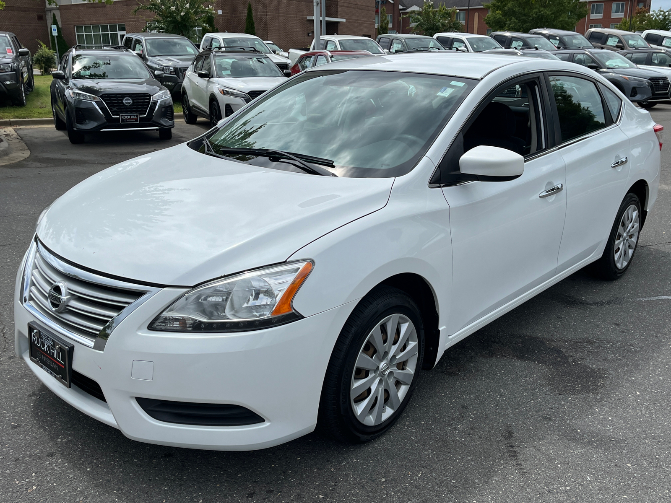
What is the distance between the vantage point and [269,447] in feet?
8.81

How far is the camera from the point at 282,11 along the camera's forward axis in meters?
42.7

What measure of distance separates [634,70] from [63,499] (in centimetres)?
2074

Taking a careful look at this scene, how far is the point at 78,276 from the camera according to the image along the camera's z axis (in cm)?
254

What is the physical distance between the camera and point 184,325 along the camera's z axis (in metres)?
2.35

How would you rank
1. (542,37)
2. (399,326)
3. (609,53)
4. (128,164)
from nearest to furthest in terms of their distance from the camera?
(399,326) → (128,164) → (609,53) → (542,37)

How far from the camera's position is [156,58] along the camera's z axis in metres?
17.1

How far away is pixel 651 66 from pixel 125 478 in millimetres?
22662

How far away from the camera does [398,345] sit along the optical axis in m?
2.92

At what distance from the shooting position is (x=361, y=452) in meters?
2.87

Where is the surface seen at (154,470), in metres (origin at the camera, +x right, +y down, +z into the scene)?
(-0.79, 0.95, 2.71)

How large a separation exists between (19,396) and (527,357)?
2.87 meters

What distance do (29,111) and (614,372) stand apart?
46.9 ft

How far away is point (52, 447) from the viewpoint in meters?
2.82

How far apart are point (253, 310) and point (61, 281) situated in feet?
2.92

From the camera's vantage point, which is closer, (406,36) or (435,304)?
(435,304)

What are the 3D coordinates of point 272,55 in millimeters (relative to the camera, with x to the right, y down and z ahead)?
(-2180, -6772, 21547)

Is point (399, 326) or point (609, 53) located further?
point (609, 53)

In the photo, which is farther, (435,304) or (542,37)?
(542,37)

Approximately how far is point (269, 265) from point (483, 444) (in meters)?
1.39

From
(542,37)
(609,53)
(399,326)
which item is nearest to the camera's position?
(399,326)

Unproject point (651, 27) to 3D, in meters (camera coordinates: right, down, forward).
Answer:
(27.98, -19.84, 55.31)

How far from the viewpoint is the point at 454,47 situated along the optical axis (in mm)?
23359
